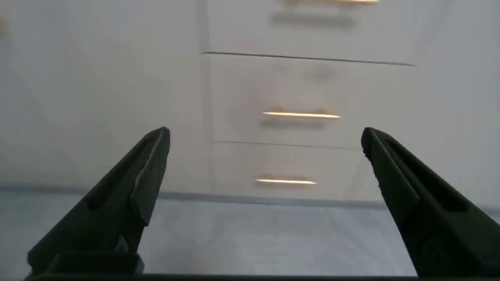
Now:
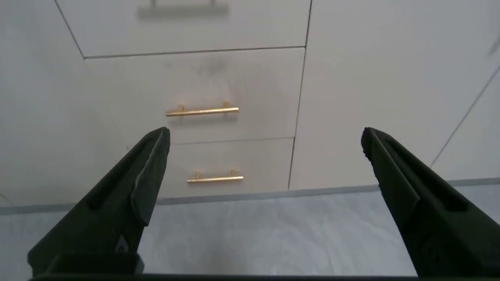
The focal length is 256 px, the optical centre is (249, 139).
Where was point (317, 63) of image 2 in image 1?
[416, 80]
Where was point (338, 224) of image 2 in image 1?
[395, 238]
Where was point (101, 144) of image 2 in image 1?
[191, 136]
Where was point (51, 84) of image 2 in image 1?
[169, 75]
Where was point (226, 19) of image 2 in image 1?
[349, 32]
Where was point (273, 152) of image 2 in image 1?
[345, 161]
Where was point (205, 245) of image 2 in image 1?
[266, 246]
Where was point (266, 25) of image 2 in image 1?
[382, 40]
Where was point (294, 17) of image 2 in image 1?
[411, 36]
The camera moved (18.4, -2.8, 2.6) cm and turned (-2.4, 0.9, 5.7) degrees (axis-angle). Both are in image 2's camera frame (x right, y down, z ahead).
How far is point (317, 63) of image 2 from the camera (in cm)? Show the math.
Match in image 1: (416, 80)
Lens distortion: small
Without the rotation = (416, 80) rotated by (2.4, -0.9, -5.7) degrees = (405, 53)
Parallax in x = 405 − 317 = 88 px
Pixels from centre = 405 − 249 = 156 px
Depth = (focal length × move right − pixels from centre × move ahead) ÷ parallax = (256 × 18.4 − 156 × 2.6) ÷ 88 = (4710.4 − 405.6) ÷ 88 = 4304.8 ÷ 88 = 48.9 cm
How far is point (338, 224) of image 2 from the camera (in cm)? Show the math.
Match in image 1: (395, 238)
Lens distortion: small
Without the rotation = (395, 238) rotated by (2.4, -0.9, -5.7) degrees = (396, 211)
Parallax in x = 396 − 338 = 58 px
Pixels from centre = 396 − 249 = 147 px
Depth = (focal length × move right − pixels from centre × move ahead) ÷ parallax = (256 × 18.4 − 147 × 2.6) ÷ 58 = (4710.4 − 382.2) ÷ 58 = 4328.2 ÷ 58 = 74.6 cm
